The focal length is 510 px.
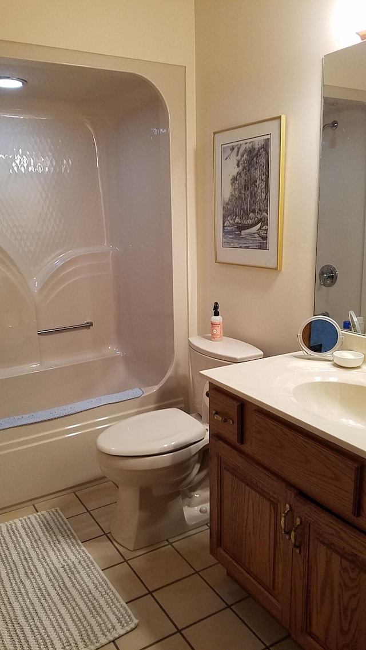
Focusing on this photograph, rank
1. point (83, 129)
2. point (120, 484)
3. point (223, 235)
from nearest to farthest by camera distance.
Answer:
1. point (120, 484)
2. point (223, 235)
3. point (83, 129)

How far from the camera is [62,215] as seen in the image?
315cm

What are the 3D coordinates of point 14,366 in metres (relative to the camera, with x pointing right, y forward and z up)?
(-1.02, 3.08, -0.25)

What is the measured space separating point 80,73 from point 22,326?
1473mm

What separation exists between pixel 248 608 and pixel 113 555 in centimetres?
59

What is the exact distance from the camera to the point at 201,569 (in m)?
1.96

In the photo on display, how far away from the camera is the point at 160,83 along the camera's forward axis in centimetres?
245

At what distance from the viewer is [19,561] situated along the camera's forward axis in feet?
6.64

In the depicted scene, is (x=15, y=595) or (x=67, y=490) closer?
(x=15, y=595)

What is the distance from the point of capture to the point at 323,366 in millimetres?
1755

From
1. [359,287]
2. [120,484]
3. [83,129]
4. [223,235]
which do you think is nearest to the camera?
[359,287]

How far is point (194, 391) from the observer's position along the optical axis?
2.43 metres

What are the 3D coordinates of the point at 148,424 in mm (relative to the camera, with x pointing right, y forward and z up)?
(-146, 2170, -425)

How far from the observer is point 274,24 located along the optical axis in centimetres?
199

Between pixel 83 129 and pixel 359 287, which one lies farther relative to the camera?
pixel 83 129

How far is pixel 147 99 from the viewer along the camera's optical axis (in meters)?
2.64

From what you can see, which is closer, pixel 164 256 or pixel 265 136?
pixel 265 136

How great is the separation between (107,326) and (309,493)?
2265 millimetres

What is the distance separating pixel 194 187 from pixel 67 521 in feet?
5.70

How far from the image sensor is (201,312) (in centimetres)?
277

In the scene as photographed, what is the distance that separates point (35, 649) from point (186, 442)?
0.85 m

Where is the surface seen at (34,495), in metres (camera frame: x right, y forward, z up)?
(-0.70, 2.39, -0.81)

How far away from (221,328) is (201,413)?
42 cm
